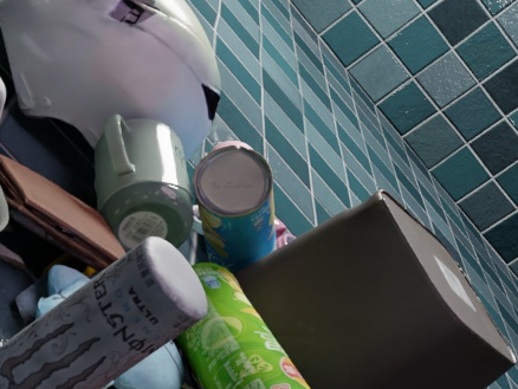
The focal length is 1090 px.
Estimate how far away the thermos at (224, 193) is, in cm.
122.6
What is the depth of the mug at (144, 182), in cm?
93.3
